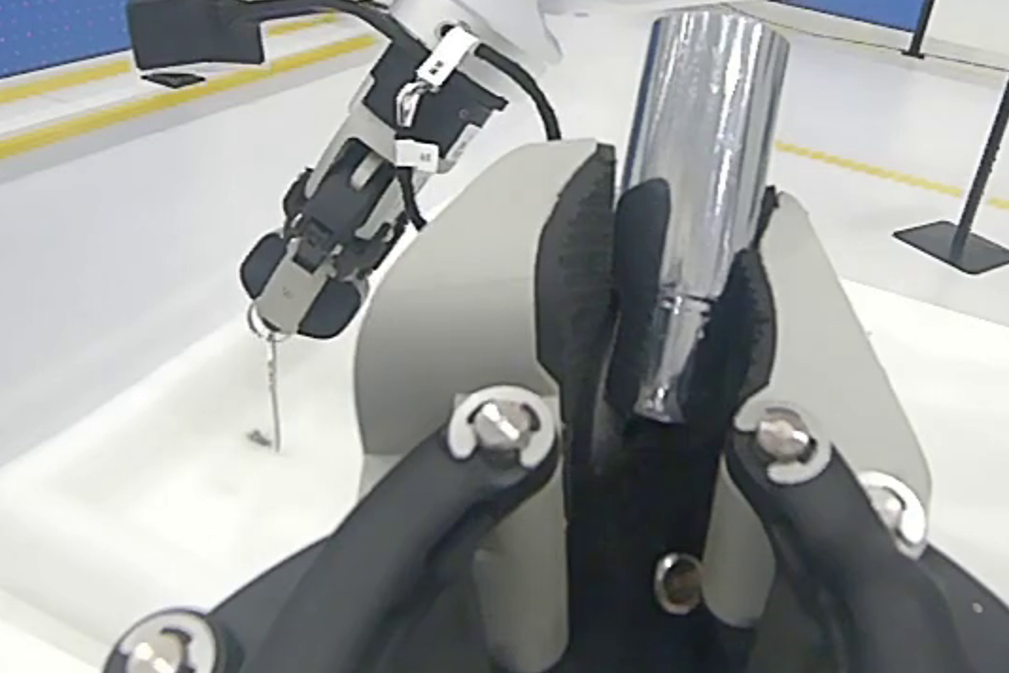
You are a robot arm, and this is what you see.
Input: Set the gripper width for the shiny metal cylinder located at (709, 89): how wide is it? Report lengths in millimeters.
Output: 18 millimeters
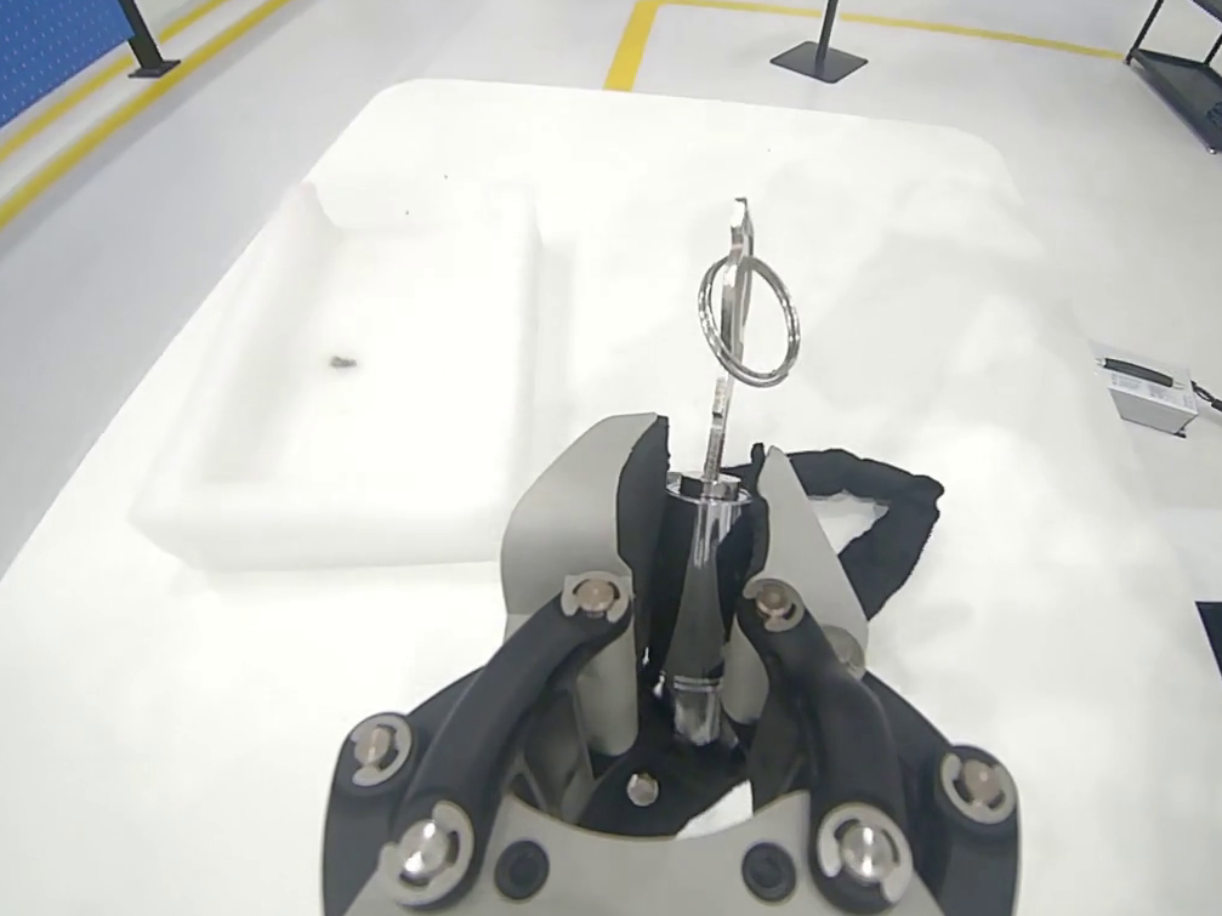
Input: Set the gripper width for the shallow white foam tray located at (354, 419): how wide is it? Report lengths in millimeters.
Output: 164 millimeters
